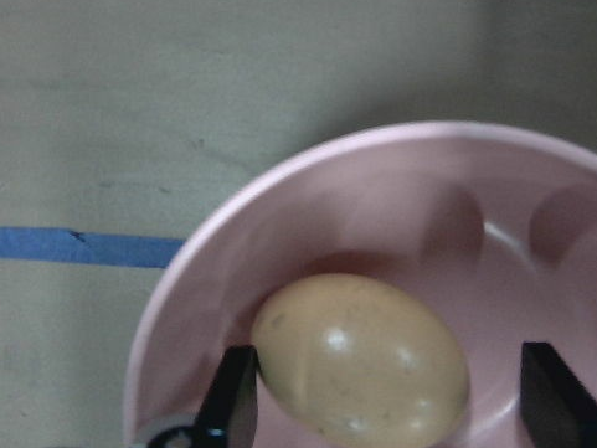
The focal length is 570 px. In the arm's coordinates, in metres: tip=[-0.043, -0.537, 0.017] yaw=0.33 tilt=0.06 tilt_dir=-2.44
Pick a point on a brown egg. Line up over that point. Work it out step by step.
Brown egg: pixel (360, 362)
Where the gripper would land: (385, 369)
Error right in the image ≈ -0.006 m
Error up in the image ≈ 0.013 m
Image right, in the arm's axes = (cos(yaw), sin(yaw)) = (cos(0.33), sin(0.33)) = (0.946, 0.324)
Image up, in the arm's axes = (-sin(yaw), cos(yaw)) = (-0.324, 0.946)
Move = error right × image right + error up × image up = -0.006 × (0.946, 0.324) + 0.013 × (-0.324, 0.946) = (-0.010, 0.010) m
Target = tip + move = (-0.043, -0.537) + (-0.010, 0.010) = (-0.053, -0.527) m
Length of the move = √((-0.010)² + 0.010²) = 0.014 m
Already lined up (within 0.02 m)? 0.014 < 0.02, so yes
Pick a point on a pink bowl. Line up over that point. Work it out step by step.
Pink bowl: pixel (518, 232)
Where the gripper would land: (385, 369)
Error right in the image ≈ 0.037 m
Error up in the image ≈ 0.038 m
Image right, in the arm's axes = (cos(yaw), sin(yaw)) = (cos(0.33), sin(0.33)) = (0.946, 0.324)
Image up, in the arm's axes = (-sin(yaw), cos(yaw)) = (-0.324, 0.946)
Move = error right × image right + error up × image up = 0.037 × (0.946, 0.324) + 0.038 × (-0.324, 0.946) = (0.023, 0.048) m
Target = tip + move = (-0.043, -0.537) + (0.023, 0.048) = (-0.020, -0.489) m
Length of the move = √(0.023² + 0.048²) = 0.053 m
Already lined up (within 0.02 m)? 0.053 ≥ 0.02, so no
